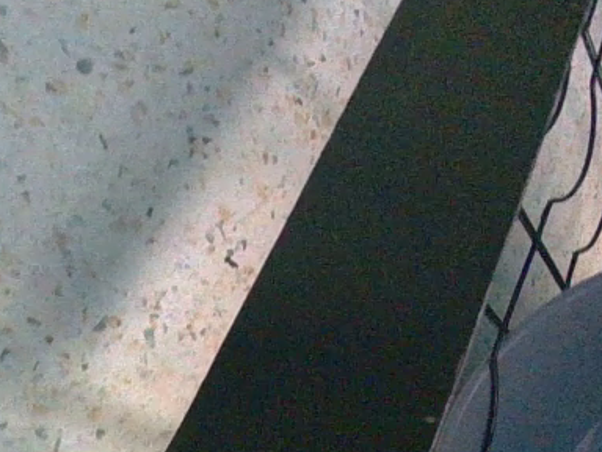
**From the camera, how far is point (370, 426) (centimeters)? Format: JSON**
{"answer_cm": 9.0}

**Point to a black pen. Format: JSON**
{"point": null}

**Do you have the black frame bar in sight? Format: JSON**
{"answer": true}

